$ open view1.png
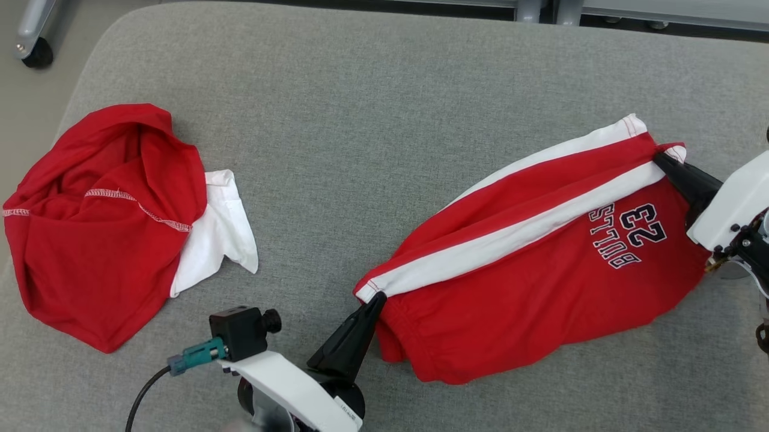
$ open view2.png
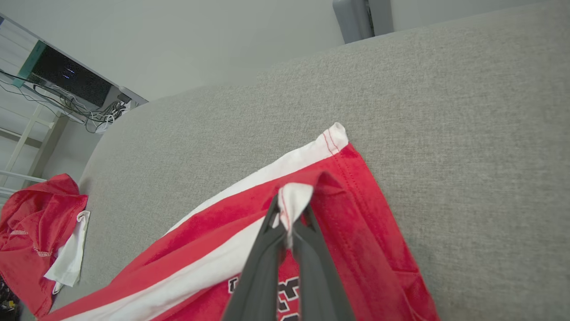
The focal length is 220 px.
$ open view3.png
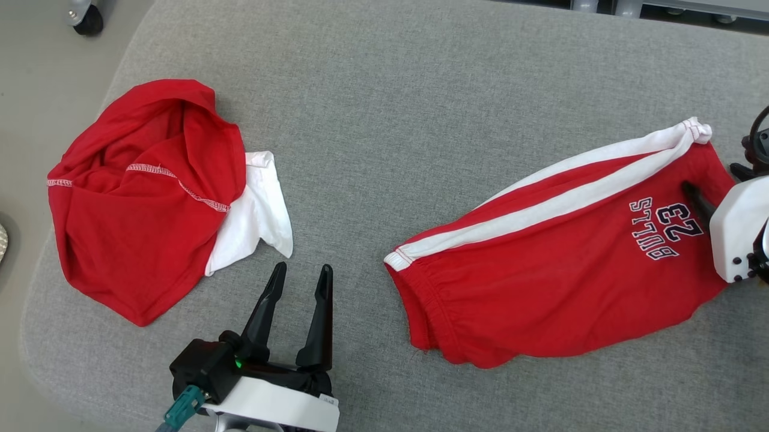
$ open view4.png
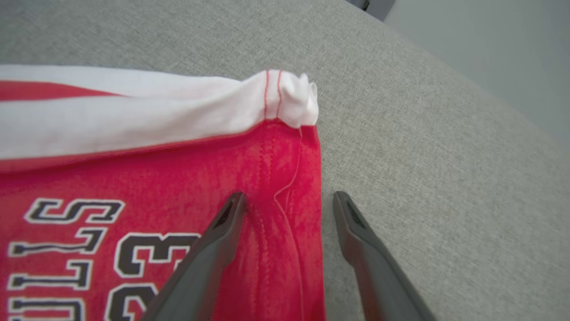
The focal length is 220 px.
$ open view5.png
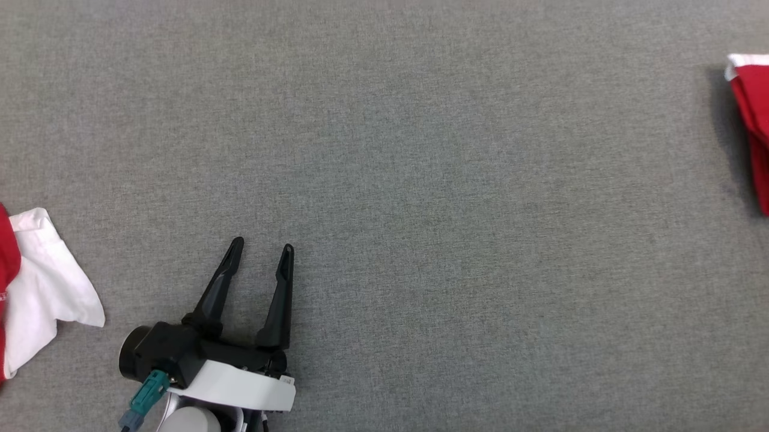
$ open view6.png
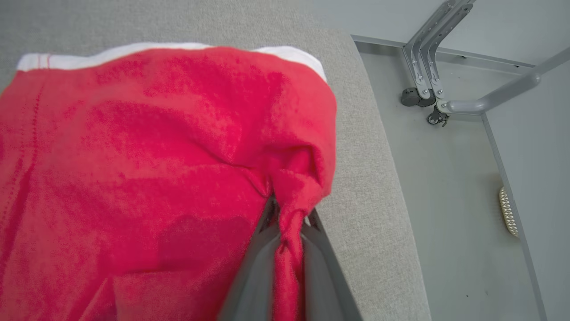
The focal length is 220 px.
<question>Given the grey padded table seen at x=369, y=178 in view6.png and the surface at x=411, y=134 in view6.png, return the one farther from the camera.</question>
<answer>the surface at x=411, y=134 in view6.png</answer>
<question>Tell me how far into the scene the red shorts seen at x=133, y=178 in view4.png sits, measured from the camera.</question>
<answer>about 9.3 cm</answer>
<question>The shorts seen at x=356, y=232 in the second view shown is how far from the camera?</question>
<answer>about 12.8 cm</answer>
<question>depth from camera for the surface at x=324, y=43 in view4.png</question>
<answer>about 13.6 cm</answer>
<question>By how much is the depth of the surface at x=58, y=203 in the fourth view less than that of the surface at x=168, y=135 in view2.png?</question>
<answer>23.7 cm</answer>
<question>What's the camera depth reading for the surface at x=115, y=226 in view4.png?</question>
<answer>about 8.5 cm</answer>
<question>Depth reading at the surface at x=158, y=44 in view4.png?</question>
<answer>about 11.5 cm</answer>
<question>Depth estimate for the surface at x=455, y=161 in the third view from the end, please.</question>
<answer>about 12.4 cm</answer>
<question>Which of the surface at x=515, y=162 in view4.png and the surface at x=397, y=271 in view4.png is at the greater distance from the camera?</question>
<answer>the surface at x=515, y=162 in view4.png</answer>
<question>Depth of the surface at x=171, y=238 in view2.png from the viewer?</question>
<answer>about 19.9 cm</answer>
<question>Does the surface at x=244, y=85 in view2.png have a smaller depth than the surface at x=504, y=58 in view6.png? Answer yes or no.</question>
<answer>yes</answer>
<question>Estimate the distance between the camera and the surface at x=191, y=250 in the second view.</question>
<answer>about 15.4 cm</answer>
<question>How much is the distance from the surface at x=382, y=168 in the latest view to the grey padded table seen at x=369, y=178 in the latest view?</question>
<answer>about 2.0 cm</answer>
